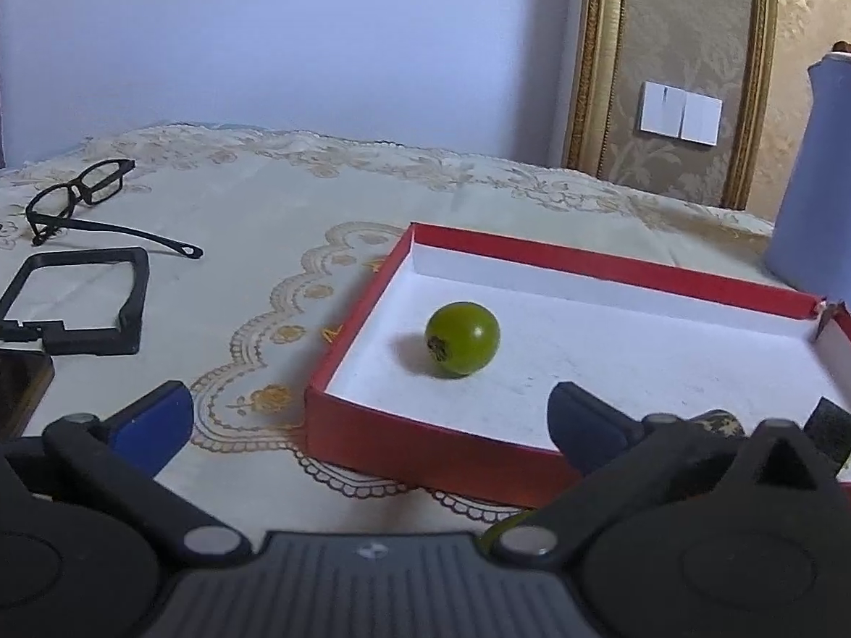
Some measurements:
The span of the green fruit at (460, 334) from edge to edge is 35 millimeters.
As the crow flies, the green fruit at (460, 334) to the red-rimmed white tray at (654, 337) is 140 millimeters.
